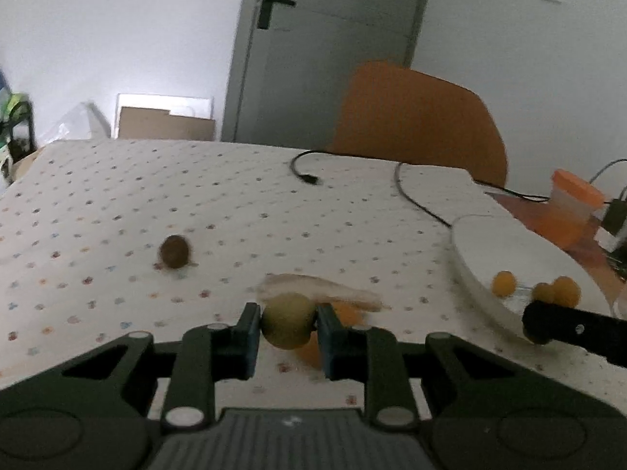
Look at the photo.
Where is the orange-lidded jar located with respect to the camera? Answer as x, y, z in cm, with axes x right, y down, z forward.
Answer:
(41.8, -4.2, 41.2)
